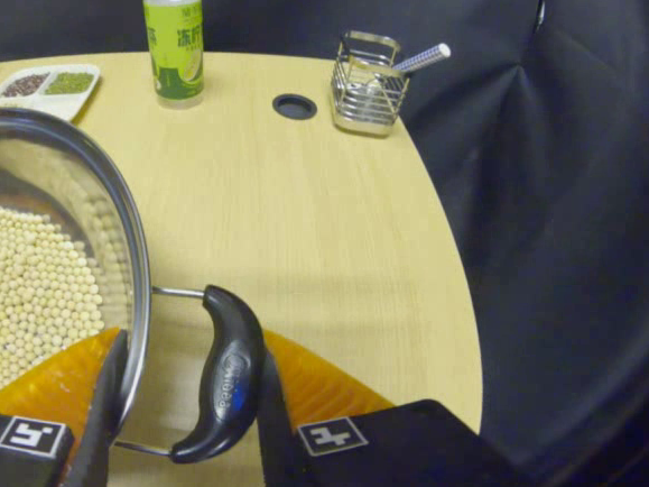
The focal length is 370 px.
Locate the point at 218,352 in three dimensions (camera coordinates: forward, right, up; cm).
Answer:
(12.0, -3.5, -4.5)

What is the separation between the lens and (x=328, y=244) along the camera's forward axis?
319mm

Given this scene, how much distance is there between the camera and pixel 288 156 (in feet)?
1.218

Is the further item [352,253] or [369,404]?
[352,253]

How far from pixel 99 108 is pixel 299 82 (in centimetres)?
28.2

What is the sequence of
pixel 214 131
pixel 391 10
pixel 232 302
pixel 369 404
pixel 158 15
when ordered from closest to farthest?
pixel 369 404 → pixel 232 302 → pixel 158 15 → pixel 214 131 → pixel 391 10

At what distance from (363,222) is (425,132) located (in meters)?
0.569

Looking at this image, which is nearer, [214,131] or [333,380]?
[333,380]

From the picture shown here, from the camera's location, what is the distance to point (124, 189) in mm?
136

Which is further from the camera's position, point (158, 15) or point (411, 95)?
point (411, 95)

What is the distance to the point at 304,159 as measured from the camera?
0.374 meters

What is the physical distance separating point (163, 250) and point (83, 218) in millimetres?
106

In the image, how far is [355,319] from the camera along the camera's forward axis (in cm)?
28.3

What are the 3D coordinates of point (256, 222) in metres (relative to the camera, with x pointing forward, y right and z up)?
(0.314, -0.060, 0.021)

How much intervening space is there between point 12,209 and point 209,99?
0.986 feet

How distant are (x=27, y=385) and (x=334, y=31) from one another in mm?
711

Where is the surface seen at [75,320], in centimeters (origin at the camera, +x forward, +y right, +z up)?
(16.4, -13.4, -5.6)

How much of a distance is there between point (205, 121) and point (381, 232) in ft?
0.795

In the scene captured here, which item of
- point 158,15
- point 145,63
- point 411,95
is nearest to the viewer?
point 158,15

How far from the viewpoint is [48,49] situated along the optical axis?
441mm

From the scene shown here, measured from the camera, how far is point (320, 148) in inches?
15.35

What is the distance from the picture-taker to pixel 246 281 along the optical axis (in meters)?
0.279

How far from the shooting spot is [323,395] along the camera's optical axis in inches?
4.11
